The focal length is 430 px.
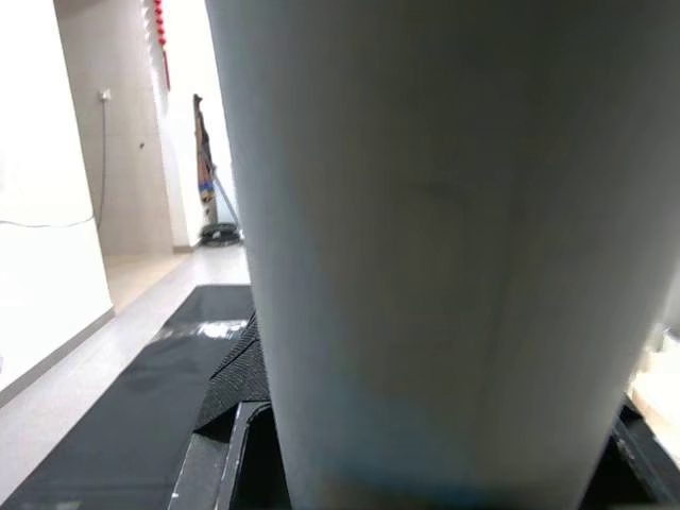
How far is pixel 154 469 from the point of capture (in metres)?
0.456

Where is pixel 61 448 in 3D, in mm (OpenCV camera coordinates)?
(-312, 226, 490)

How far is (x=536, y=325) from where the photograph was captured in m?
0.045

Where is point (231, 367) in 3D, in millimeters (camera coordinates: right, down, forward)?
(-18, 20, 74)

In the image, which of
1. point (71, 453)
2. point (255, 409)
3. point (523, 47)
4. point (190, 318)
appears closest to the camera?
point (523, 47)

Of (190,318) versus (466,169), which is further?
(190,318)

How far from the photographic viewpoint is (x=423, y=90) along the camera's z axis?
37 mm

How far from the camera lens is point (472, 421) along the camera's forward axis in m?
0.050

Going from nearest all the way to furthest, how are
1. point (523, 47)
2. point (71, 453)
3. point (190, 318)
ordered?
point (523, 47), point (71, 453), point (190, 318)

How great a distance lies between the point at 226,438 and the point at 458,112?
55 mm

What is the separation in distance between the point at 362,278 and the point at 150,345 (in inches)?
30.33

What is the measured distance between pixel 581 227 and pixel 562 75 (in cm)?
1.4

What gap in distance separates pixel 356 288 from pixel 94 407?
2.101 feet

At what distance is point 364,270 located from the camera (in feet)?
0.146

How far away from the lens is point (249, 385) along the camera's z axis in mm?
69

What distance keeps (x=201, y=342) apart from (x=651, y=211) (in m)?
0.765

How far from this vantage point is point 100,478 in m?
0.445

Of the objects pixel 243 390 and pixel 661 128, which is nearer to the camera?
pixel 661 128

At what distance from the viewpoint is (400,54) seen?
3.6cm

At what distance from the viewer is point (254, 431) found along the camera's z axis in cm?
6.3

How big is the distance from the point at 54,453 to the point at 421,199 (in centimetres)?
59.4

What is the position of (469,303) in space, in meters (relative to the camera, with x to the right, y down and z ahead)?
(0.014, 0.005, 0.044)

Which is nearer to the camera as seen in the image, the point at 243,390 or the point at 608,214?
the point at 608,214
